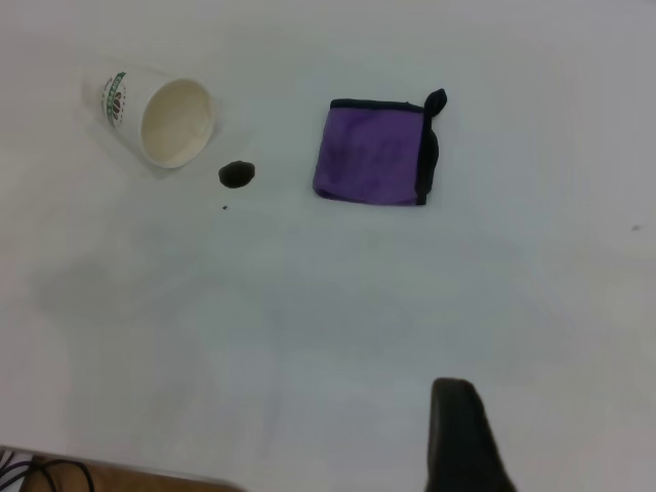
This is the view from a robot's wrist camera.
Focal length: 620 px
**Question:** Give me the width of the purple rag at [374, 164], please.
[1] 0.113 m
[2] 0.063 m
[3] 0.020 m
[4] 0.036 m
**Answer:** 1

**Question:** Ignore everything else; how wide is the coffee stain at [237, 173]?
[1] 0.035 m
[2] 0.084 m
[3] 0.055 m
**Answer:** 1

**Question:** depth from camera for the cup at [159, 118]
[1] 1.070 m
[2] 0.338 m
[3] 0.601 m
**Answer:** 3

